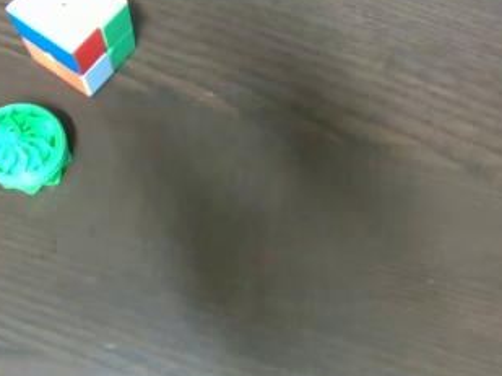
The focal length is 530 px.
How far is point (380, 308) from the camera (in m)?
0.340
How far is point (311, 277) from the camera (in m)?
0.340
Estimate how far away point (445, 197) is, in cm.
36.4
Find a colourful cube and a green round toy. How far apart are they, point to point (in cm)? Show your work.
Colourful cube: at (67, 13), depth ≈ 30.6 cm
Green round toy: at (21, 147), depth ≈ 31.2 cm
Gap across the image ≈ 8.2 cm
Depth gap = 31.2 - 30.6 = 0.6 cm
Distance = √(gap across the image² + depth gap²) = √(8.2² + 0.6²) = 8.2 cm
